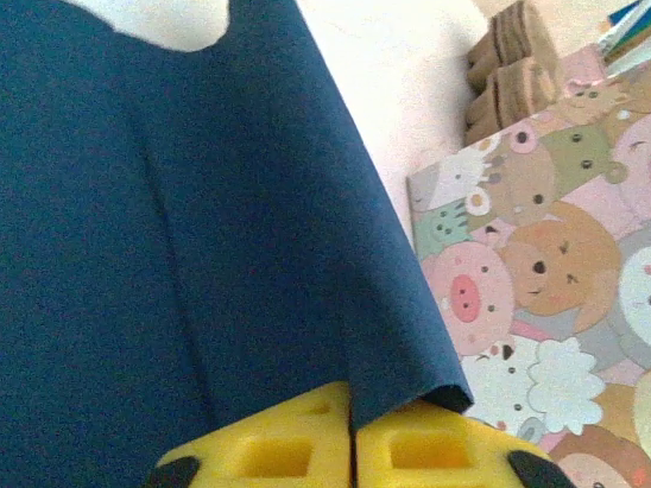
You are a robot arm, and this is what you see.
**Question:** Am I right that the bag @ (582,291) is closer to the camera than the surface at (452,406), or not?
**Answer:** no

**Question:** Where along the depth axis is the surface at (550,196), counting from the camera?
**Answer:** about 255 mm

**Question:** If you stretched a string from the bag @ (582,291) straight to the surface at (133,187), how long would it be?
**Answer:** about 216 mm

**Question:** Work out how far the surface at (452,406) is from the surface at (23,71).
**Answer:** about 172 mm

**Question:** Quick check: how far is the surface at (550,196) from the surface at (65,49)?
**Answer:** about 241 mm

**Question:** what is distance of the surface at (591,253) to the camera
**Answer:** about 234 mm

**Question:** Tell me: the surface at (40,335) or the surface at (133,187), which is nearer the camera?
**Answer:** the surface at (40,335)

**Question:** What distance separates the surface at (65,49) from the camera?
**Answer:** about 173 mm

